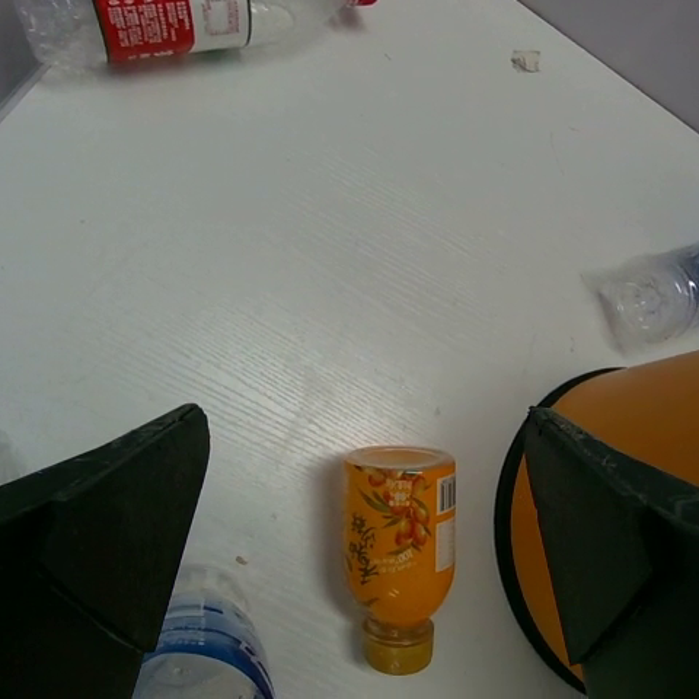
### In a mirrored, selfie-style preview of this shot, which way from the blue-label bottle near x=206, y=650 is the orange bottle near x=398, y=545: left or right?
left

### If this image had been mistakenly mirrored left-to-right, on which side of the orange bottle near x=398, y=545 would the blue-label bottle near x=206, y=650 appear, right or left?
right

